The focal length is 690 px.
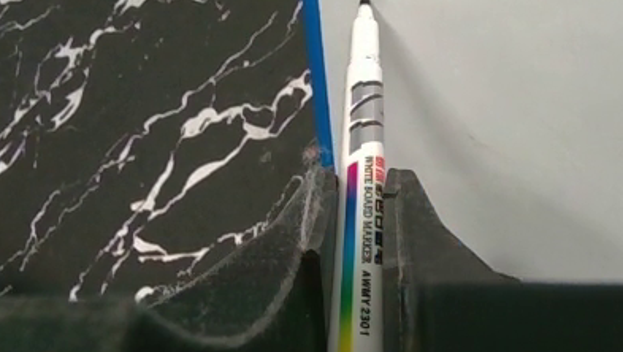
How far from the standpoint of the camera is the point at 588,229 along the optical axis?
0.683ft

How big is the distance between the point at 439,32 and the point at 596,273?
0.306 ft

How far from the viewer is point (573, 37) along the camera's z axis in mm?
178

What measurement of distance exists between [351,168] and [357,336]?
4.6cm

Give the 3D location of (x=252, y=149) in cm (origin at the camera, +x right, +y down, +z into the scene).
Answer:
(-2.7, -1.3, 33.5)

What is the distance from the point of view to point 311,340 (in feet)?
0.325

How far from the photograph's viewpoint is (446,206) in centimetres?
24.0

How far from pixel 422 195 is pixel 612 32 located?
0.085 metres

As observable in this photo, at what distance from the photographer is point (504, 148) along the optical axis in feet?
0.693

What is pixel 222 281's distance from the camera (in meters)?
0.088

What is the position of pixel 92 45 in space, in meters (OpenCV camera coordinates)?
(-0.124, -0.076, 0.407)

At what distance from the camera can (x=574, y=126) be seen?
0.192m

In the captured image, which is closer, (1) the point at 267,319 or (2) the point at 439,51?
(1) the point at 267,319

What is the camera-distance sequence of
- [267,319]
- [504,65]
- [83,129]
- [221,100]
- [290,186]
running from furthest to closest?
1. [83,129]
2. [221,100]
3. [290,186]
4. [504,65]
5. [267,319]

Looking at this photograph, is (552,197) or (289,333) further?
(552,197)

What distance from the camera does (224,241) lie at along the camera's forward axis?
1.057 feet

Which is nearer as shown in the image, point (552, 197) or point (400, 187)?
point (400, 187)

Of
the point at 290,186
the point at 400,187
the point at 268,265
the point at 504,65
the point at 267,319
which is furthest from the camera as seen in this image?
the point at 290,186

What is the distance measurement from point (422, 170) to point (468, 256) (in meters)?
0.145

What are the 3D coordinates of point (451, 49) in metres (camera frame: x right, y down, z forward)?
(0.043, -0.038, 0.204)

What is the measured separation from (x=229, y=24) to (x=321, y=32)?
149 millimetres

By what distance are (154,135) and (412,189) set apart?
0.257 meters

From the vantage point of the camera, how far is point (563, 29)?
178 millimetres
